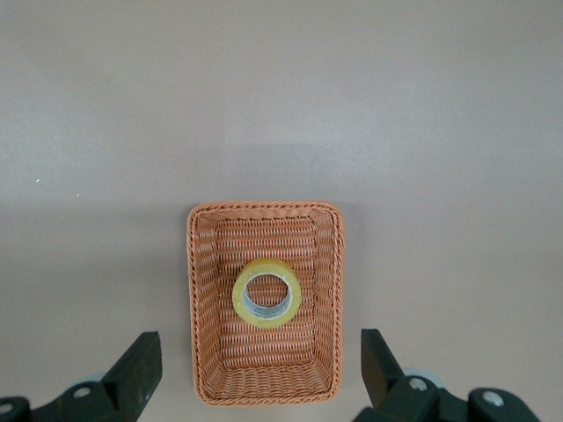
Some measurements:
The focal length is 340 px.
The basket at <201, 352> lies at roughly 56 cm from the camera.
Along the camera's viewing axis, pixel <13, 131> is 56 cm out.
In camera coordinates, pixel <98, 141> has a depth of 57 cm.
The range from the camera to pixel <90, 331> is 60 cm.
From the lens, pixel <450, 265> is about 61 cm away.
The estimated distance from pixel <100, 82> to pixel <98, 141> is 10 cm.
